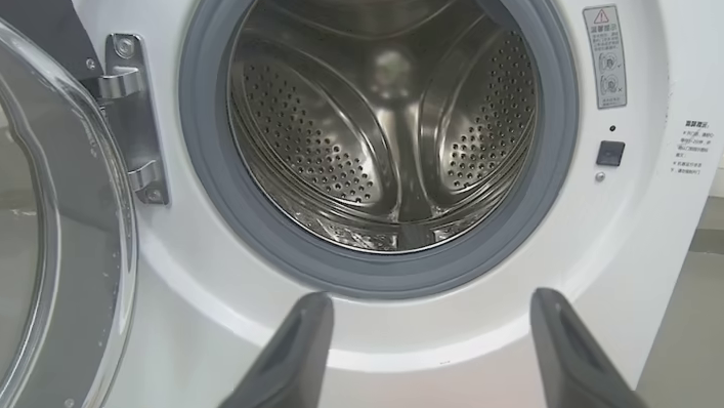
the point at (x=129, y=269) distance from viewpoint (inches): 13
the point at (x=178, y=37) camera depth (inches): 17
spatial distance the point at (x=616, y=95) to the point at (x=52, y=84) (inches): 16
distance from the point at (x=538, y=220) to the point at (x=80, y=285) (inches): 15
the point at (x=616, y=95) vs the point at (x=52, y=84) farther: point at (x=616, y=95)
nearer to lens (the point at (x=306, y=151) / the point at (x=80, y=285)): point at (x=80, y=285)
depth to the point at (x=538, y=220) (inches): 18
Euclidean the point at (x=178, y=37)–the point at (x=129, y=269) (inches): 8
